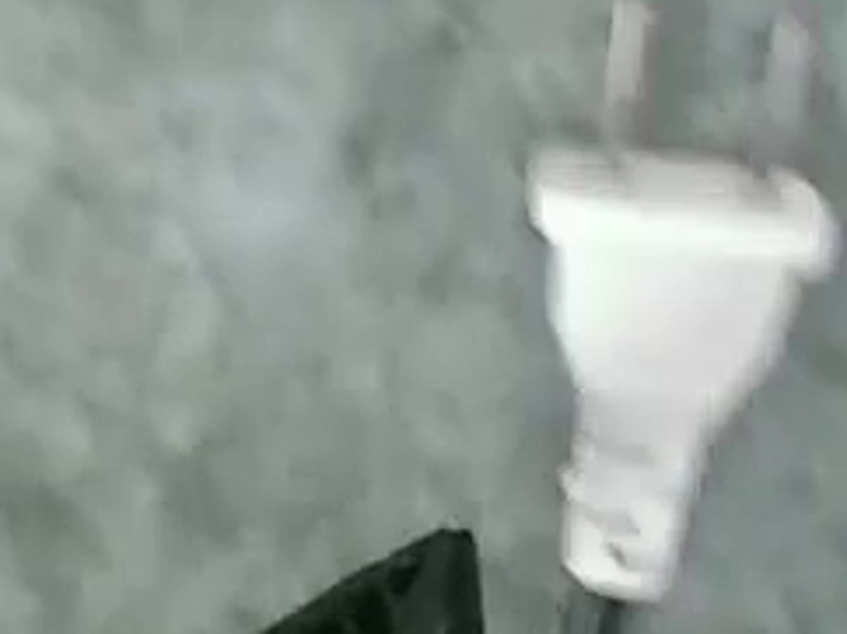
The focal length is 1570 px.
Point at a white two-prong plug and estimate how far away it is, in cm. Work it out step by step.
Location: (691, 253)
Opposite edges: (551, 309), (798, 285)
Size in the image = √((798 − 551)² + (309 − 285)²) = 248 px
Actual size ≈ 2.3 cm
Distance = focal length × actual size ÷ size in the image = 1570 × 2.3 ÷ 248 = 14.6 cm
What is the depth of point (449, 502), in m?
0.154
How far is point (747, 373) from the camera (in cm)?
14.8
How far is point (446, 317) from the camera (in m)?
0.147
